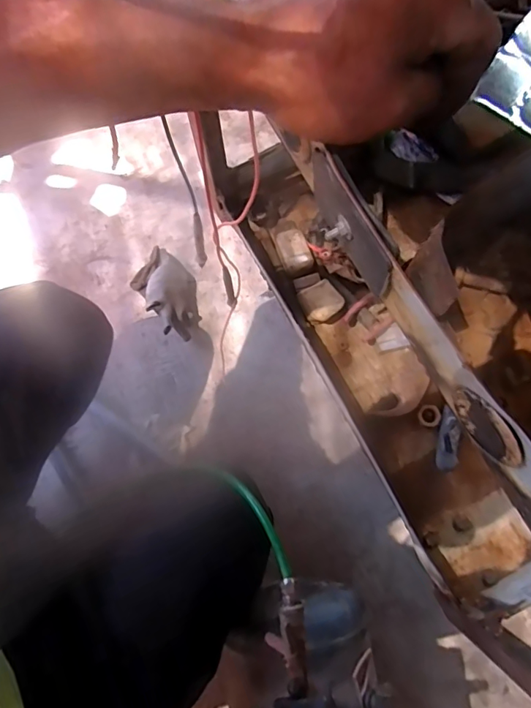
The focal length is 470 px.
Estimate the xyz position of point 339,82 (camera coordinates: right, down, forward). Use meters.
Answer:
(0.032, -0.118, 0.202)

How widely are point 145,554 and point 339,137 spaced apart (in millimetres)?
428

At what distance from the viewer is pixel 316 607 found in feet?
1.712

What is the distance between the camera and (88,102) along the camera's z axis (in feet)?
0.710

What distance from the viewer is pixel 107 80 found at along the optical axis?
0.678ft

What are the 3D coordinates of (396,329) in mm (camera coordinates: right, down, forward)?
(181, -34, 645)

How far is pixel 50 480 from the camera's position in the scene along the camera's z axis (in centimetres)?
72.6

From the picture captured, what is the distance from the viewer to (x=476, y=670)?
0.656m

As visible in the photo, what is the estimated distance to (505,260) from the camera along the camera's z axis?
0.923 ft

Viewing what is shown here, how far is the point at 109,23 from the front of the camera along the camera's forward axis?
0.189 meters

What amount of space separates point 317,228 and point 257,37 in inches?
18.78

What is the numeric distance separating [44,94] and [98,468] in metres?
0.623

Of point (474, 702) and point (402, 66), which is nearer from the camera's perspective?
point (402, 66)

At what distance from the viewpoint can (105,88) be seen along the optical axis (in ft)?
0.690

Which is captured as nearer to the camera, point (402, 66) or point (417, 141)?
point (402, 66)

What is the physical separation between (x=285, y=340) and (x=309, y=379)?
2.95 inches

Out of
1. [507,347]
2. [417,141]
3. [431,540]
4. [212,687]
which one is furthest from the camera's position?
[212,687]

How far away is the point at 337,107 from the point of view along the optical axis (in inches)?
8.25

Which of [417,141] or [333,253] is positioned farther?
[333,253]

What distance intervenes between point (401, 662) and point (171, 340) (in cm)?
59.0

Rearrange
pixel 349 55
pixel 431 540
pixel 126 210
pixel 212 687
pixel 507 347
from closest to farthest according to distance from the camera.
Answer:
pixel 349 55, pixel 507 347, pixel 431 540, pixel 212 687, pixel 126 210

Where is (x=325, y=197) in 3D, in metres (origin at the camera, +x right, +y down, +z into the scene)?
(0.035, -0.093, 0.275)

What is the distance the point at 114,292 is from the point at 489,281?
66.0 centimetres
